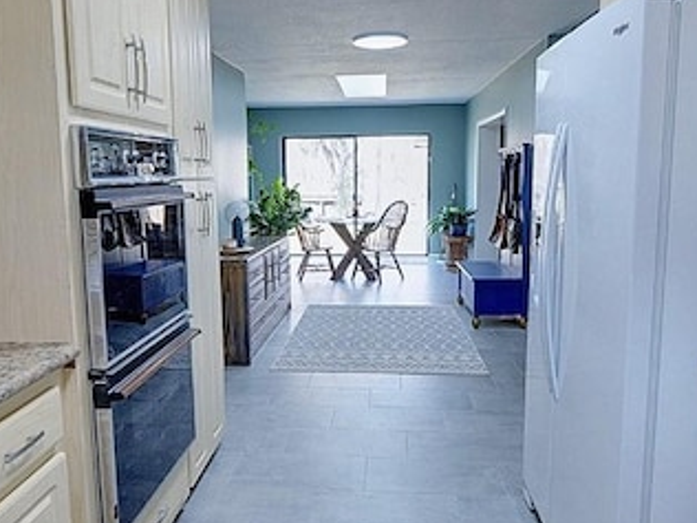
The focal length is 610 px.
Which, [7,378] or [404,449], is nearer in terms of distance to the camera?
[7,378]

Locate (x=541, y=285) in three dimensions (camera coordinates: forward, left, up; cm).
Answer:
(206, -65, -8)

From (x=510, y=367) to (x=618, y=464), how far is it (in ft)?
8.43

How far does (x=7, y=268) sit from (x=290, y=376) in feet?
8.32

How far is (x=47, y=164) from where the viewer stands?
1431mm

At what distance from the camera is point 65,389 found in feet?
4.97

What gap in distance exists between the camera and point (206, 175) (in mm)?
2609

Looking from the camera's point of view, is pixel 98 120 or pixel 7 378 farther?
pixel 98 120

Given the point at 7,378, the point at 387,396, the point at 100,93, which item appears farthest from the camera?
the point at 387,396

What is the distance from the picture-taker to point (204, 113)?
260 cm

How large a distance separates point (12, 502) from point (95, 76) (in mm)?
1037

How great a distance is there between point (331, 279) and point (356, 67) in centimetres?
273

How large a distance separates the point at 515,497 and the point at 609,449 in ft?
3.30

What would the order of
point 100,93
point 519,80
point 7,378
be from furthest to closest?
point 519,80, point 100,93, point 7,378

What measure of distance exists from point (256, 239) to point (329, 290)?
1.71 meters

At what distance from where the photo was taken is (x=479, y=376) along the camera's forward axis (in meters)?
3.89

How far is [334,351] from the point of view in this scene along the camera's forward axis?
4.37 meters

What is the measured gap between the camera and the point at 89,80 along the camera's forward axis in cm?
154

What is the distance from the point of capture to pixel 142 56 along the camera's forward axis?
1841mm

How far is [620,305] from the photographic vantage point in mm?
1497

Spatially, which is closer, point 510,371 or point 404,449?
point 404,449

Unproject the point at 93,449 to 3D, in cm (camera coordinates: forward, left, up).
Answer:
(158, 67, -49)

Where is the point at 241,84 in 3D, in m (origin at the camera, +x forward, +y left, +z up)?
(5.65, 1.01, 1.66)
